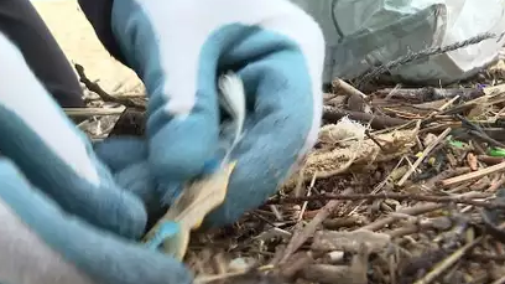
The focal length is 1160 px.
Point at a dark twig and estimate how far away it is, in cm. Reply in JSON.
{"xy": [418, 57], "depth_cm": 71.3}
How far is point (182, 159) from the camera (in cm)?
43.1
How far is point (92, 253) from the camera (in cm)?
37.6
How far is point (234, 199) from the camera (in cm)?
44.1
